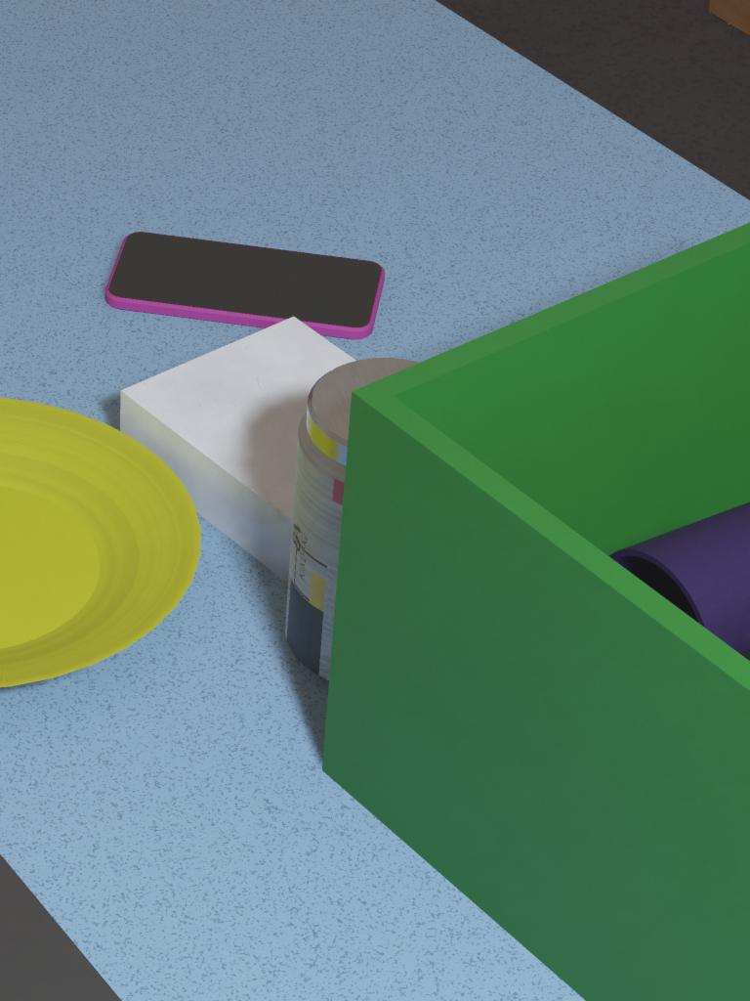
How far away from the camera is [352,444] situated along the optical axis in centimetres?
132.9

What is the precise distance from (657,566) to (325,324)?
470 millimetres

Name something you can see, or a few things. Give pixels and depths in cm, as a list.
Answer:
- phone (245, 284): 176.1 cm

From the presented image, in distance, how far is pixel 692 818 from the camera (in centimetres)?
123.2

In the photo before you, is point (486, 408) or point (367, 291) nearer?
point (486, 408)

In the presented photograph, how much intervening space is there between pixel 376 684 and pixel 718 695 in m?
0.234

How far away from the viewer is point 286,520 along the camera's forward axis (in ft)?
5.040

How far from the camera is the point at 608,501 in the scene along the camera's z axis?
57.79 inches

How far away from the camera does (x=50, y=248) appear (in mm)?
1792

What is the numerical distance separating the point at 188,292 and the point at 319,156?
188 mm

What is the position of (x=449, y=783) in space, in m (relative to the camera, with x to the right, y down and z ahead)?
(0.033, 0.126, 1.364)

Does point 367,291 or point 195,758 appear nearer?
point 195,758

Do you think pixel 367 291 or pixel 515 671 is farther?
pixel 367 291

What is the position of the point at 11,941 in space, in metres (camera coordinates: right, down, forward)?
(-0.146, 0.177, 1.222)

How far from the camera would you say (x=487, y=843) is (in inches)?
53.42

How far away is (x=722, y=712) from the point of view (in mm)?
1192

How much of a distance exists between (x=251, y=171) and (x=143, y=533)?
385 millimetres

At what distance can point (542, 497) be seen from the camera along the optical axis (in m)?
1.429
